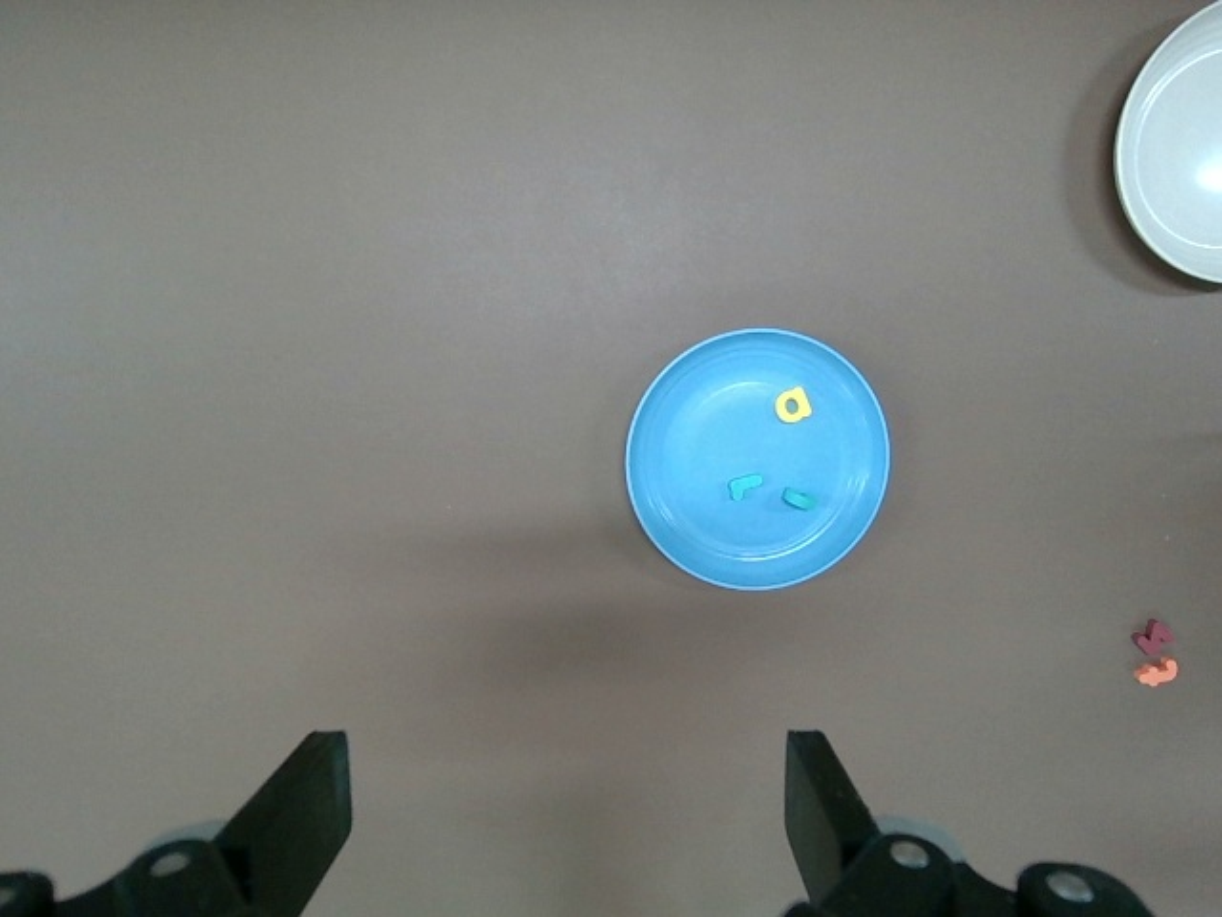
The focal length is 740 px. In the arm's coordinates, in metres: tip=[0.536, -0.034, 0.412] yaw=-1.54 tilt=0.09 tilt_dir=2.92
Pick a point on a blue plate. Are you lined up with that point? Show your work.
Blue plate: at (707, 430)
Where the gripper would land: (616, 452)
Offset right in the image: about 0.070 m
Offset up in the image: about 0.017 m
Image right, in the arm's axes = (cos(yaw), sin(yaw)) = (cos(-1.54), sin(-1.54)) = (0.031, -1.000)
Image up, in the arm's axes = (-sin(yaw), cos(yaw)) = (1.000, 0.031)
Move = offset right * image right + offset up * image up = 0.070 * (0.031, -1.000) + 0.017 * (1.000, 0.031) = (0.019, -0.069) m
New position = tip + move = (0.536, -0.034) + (0.019, -0.069) = (0.555, -0.103) m
Length of the move = sqrt(0.019^2 + (-0.069)^2) = 0.072 m
Lined up (within 0.02 m)? 0.072 >= 0.02, so no
